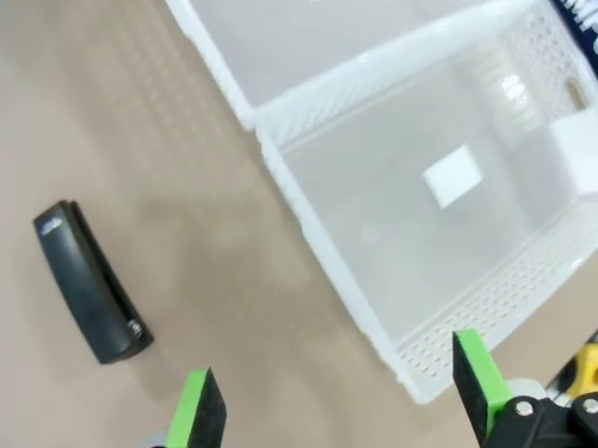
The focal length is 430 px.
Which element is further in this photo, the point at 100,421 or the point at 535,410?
the point at 100,421

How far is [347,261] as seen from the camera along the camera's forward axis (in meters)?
0.33

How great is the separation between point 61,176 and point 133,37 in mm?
123

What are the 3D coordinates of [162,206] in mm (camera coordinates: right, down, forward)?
(-101, -14, 311)

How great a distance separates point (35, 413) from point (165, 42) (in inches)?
12.41

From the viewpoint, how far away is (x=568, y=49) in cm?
30.9

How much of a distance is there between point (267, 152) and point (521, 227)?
0.26 metres

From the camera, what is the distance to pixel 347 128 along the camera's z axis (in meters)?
0.34

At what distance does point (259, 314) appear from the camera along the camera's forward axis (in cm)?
32.1

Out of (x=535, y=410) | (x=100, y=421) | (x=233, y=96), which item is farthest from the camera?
(x=100, y=421)

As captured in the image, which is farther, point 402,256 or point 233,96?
point 402,256

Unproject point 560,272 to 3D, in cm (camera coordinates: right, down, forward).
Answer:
(20.8, 3.8, 30.0)

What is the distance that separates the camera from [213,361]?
12.30 inches

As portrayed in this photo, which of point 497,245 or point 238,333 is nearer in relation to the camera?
point 238,333

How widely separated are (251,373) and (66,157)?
0.22 m

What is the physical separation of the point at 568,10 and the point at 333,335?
1.441 ft

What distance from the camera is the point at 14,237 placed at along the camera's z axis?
0.938 feet

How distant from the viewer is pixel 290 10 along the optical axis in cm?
33.3

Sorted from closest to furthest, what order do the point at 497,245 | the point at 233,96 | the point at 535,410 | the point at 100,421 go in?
the point at 535,410 → the point at 233,96 → the point at 100,421 → the point at 497,245

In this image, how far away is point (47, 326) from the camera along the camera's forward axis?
0.29 metres

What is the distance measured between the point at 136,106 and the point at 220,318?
17.3cm

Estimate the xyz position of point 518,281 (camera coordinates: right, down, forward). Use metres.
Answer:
(0.184, 0.048, 0.329)

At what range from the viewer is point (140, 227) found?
307 mm
